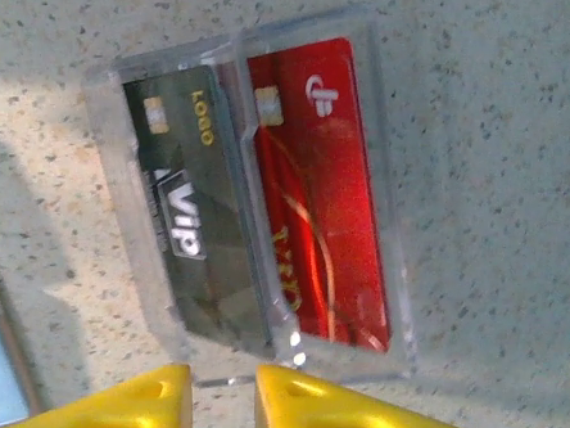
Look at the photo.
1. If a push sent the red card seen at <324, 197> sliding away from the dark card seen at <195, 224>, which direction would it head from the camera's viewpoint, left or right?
right
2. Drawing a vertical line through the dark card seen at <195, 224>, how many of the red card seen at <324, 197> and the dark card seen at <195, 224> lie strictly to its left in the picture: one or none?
none
